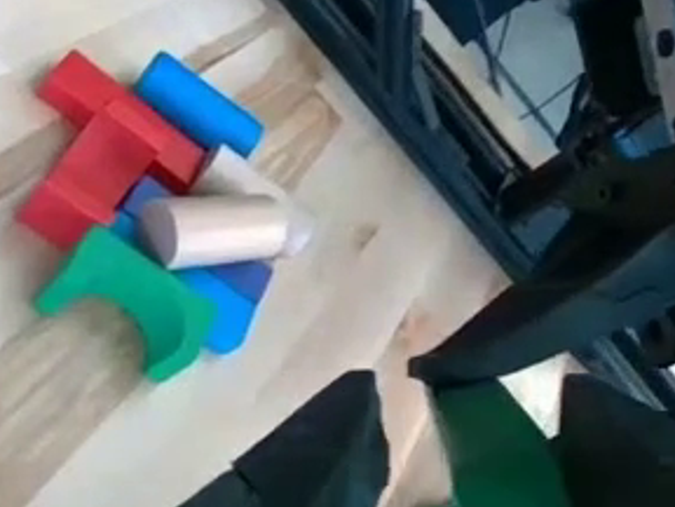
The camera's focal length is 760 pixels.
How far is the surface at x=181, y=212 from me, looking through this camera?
12.4 inches
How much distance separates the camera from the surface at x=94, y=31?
15.3 inches
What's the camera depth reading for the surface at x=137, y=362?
12.6 inches
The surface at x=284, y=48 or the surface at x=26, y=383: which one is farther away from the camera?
the surface at x=284, y=48
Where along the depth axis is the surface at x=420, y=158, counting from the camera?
20.8 inches
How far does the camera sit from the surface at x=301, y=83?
19.1 inches
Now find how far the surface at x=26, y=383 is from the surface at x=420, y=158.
12.5 inches
